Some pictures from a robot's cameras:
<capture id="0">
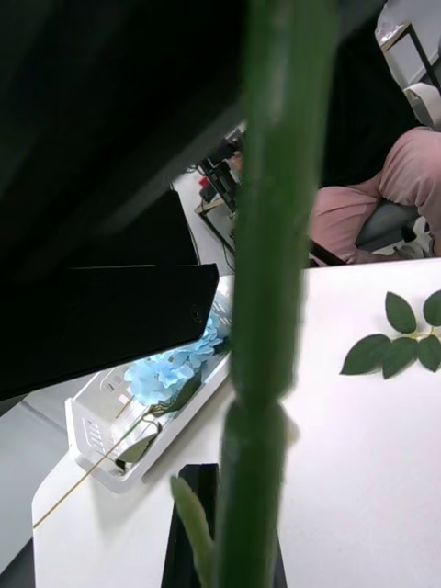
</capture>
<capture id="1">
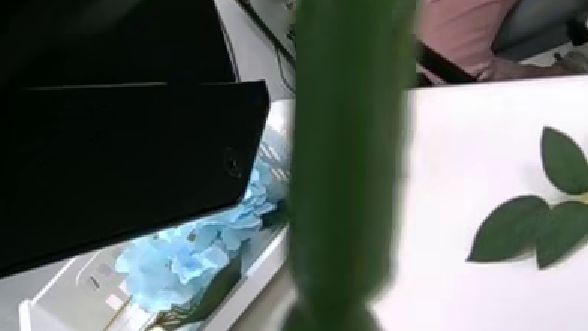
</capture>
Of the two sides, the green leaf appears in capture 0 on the right.
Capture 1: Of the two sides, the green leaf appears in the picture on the right.
